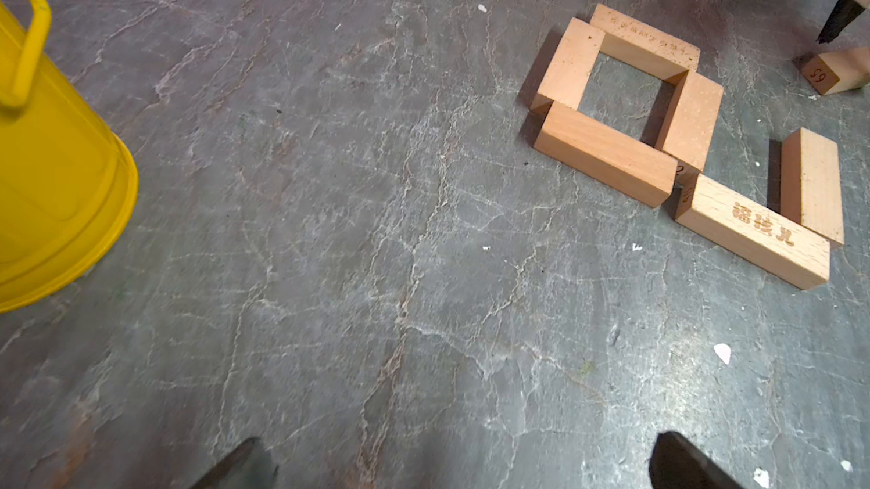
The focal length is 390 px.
1. From the wrist camera view, how far is the block @ x=774, y=243 from the fingertips in mm?
~203 mm
